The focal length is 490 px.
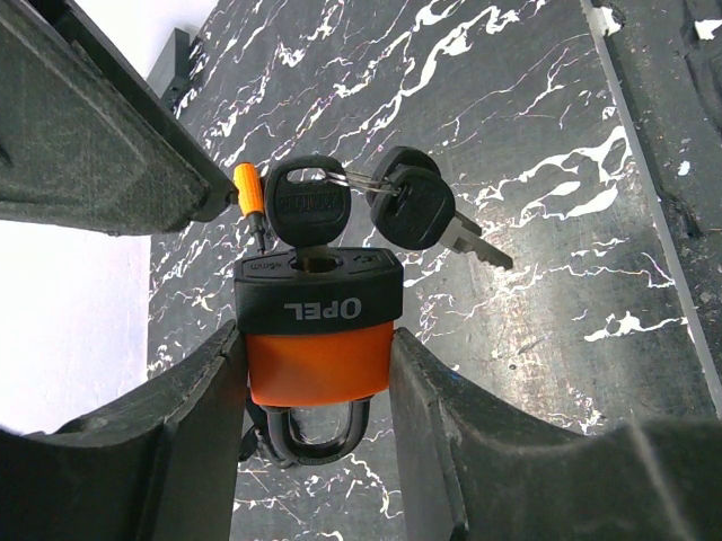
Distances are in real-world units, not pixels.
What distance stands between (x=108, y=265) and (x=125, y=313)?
8.3cm

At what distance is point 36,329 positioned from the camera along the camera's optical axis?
0.651m

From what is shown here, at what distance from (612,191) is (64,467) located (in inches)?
10.49

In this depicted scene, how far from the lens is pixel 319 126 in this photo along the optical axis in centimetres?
45.8

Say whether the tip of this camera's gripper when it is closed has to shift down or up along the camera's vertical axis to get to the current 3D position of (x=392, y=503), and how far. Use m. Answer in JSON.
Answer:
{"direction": "down", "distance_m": 0.138}

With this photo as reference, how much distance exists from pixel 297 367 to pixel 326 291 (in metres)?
0.023

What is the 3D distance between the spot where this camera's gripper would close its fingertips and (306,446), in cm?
3.8

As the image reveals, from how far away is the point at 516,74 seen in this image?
1.001 feet

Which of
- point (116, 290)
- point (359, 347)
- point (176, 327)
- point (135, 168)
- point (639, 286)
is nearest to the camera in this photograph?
point (135, 168)

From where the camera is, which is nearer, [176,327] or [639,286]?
[639,286]

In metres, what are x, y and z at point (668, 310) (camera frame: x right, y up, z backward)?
(0.138, -0.018, -0.227)

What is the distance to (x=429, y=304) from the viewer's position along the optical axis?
0.330 metres

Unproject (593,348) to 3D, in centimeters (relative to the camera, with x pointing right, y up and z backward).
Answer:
(11.5, -3.9, -24.8)

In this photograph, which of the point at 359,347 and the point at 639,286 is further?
the point at 639,286

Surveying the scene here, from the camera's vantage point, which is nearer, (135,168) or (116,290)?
(135,168)

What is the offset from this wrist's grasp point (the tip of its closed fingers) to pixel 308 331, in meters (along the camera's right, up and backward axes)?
(0.000, 0.003, 0.023)

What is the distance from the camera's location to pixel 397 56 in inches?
15.34

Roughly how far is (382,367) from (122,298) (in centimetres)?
71.8

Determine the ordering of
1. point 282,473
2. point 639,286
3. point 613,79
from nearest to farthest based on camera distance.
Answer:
point 639,286 → point 613,79 → point 282,473

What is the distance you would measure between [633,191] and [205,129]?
57.9 centimetres

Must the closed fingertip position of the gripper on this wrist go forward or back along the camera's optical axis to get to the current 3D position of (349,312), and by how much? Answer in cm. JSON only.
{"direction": "back", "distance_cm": 2.2}

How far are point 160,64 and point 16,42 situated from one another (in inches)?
33.08

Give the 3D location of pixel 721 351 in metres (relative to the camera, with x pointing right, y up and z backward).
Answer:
(0.151, -0.034, -0.213)

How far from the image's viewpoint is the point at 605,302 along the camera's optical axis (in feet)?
0.813

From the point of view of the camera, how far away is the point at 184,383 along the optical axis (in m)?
0.092

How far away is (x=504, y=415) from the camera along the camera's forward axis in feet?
0.266

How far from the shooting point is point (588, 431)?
0.244m
